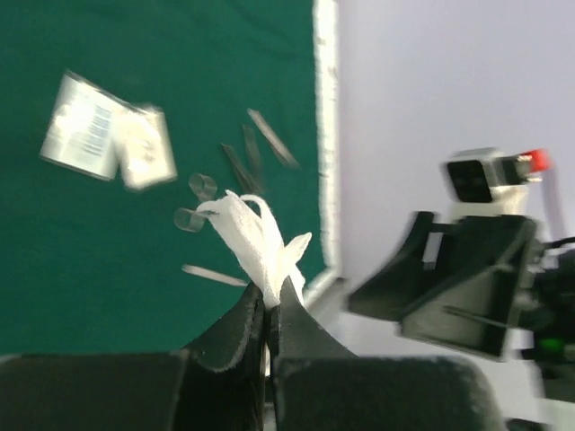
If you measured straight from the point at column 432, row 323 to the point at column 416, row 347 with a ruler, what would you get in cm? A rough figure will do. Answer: Approximately 67 cm
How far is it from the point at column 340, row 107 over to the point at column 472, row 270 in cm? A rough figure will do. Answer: Approximately 58 cm
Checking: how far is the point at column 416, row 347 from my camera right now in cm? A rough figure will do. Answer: Approximately 81 cm
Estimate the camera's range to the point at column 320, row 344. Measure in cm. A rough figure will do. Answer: Approximately 8 cm
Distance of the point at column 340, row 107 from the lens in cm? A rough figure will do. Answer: Approximately 75 cm
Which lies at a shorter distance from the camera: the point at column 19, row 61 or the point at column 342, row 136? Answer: The point at column 19, row 61
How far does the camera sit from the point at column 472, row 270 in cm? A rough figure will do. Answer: Approximately 23 cm
